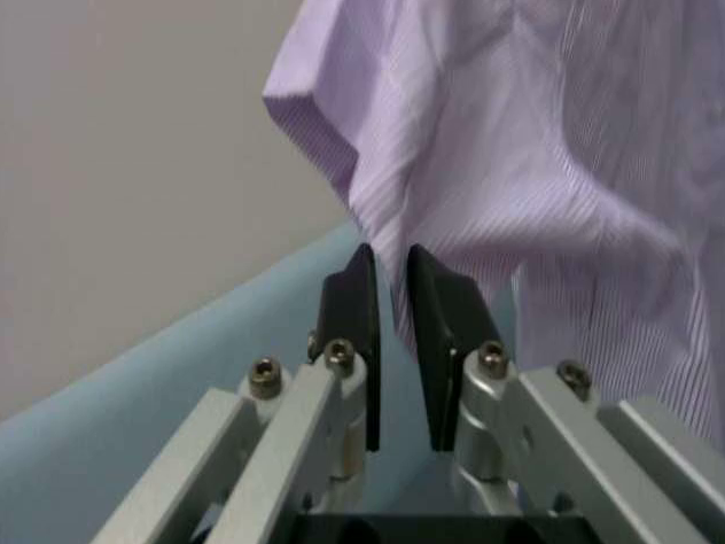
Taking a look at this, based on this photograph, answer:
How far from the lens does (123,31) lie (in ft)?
1.788

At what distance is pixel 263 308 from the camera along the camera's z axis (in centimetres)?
60.8

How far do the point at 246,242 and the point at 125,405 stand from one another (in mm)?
262

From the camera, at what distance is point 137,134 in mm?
555

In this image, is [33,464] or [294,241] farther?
[294,241]

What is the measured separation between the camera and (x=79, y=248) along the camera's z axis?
0.517 meters

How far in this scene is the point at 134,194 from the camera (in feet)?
1.816

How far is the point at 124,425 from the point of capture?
19.80 inches

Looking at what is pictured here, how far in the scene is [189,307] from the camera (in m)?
0.609

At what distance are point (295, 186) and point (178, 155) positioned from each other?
20.9cm

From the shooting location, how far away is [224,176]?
2.084 feet

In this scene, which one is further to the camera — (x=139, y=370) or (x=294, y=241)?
(x=294, y=241)

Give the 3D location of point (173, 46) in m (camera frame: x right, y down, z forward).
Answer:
(-0.301, -0.269, 0.588)

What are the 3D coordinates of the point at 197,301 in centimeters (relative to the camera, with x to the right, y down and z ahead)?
(-27.4, 3.7, 61.5)

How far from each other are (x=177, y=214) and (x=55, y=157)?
0.520ft

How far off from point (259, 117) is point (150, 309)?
1.014 feet

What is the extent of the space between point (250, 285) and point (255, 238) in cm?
8.1

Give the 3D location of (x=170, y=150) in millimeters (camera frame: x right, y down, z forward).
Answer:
(-304, -143, 584)

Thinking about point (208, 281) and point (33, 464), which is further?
point (208, 281)

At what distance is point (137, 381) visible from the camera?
0.520 meters

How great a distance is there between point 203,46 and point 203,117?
8.9 cm
